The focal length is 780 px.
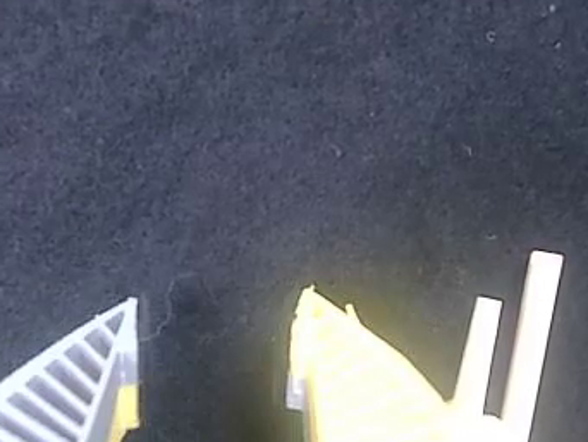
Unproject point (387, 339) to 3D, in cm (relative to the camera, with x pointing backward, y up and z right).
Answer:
(-14.6, -2.2, 1.7)

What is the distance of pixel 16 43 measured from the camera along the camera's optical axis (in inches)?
5.01

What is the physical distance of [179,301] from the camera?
13.6 cm

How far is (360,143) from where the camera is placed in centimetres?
14.3

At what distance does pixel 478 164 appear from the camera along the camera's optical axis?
0.149 metres

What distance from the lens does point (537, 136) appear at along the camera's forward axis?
0.151m

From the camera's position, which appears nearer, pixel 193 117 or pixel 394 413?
pixel 394 413

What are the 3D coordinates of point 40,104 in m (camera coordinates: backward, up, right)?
(-0.129, 0.020, -0.043)

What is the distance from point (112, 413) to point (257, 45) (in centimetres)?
6.8

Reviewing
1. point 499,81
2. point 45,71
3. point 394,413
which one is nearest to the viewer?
point 394,413

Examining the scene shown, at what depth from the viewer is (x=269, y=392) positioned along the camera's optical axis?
0.141 meters

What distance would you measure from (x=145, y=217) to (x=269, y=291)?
0.026m

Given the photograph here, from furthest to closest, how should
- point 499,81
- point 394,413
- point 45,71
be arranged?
point 499,81, point 45,71, point 394,413

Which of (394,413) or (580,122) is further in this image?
(580,122)

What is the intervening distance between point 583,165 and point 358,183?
45mm

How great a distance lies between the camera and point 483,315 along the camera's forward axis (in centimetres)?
15.1

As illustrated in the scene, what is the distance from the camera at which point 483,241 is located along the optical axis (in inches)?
5.89

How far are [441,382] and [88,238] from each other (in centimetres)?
7.0

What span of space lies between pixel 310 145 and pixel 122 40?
0.038 meters

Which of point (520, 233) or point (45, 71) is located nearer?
point (45, 71)

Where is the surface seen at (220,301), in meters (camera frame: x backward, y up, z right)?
(-0.138, -0.014, -0.013)

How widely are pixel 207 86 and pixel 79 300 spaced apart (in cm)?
4.3

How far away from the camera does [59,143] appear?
130 mm
